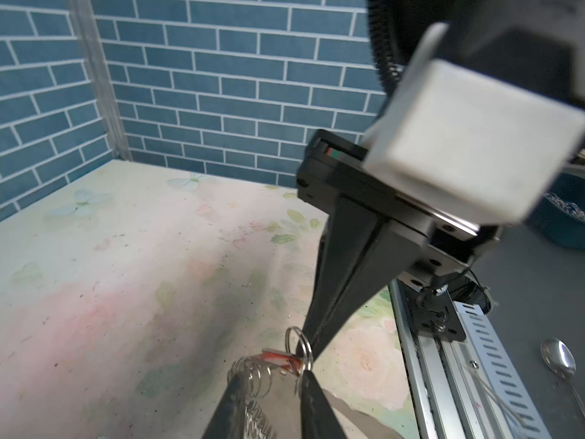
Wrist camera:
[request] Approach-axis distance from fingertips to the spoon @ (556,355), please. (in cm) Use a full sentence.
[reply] The fingertips would come level with the spoon @ (556,355) after a forward move of 15.4 centimeters.
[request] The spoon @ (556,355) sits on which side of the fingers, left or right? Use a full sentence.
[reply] To grasp the spoon @ (556,355), the jaws have to slide right.
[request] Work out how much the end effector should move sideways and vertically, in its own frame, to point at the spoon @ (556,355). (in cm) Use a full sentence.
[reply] To center the spoon @ (556,355) on the tool axis, the gripper moves 36.4 centimeters right and 18.3 centimeters down.
